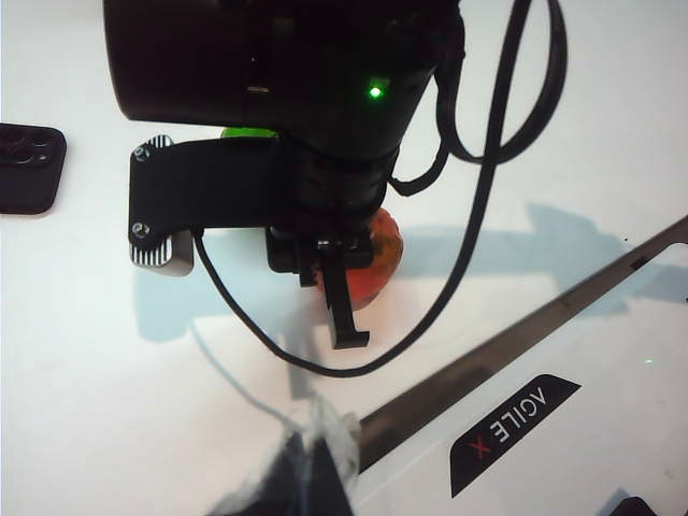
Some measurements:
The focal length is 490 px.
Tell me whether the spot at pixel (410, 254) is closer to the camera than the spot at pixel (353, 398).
no

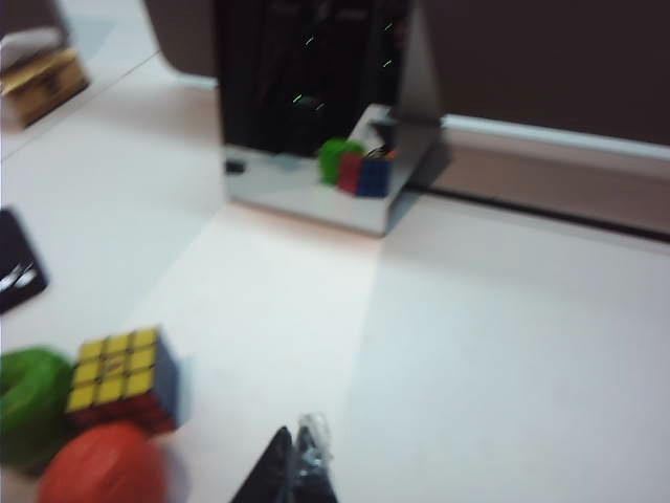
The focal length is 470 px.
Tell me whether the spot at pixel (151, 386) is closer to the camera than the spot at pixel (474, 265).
yes

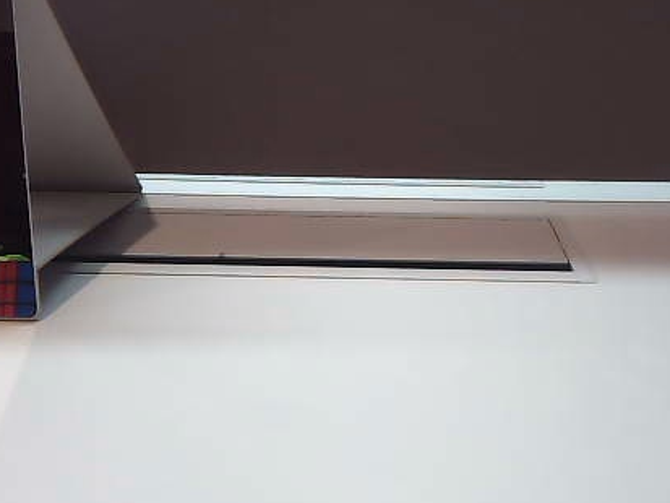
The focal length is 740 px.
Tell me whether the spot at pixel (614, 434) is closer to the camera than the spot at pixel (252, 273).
yes

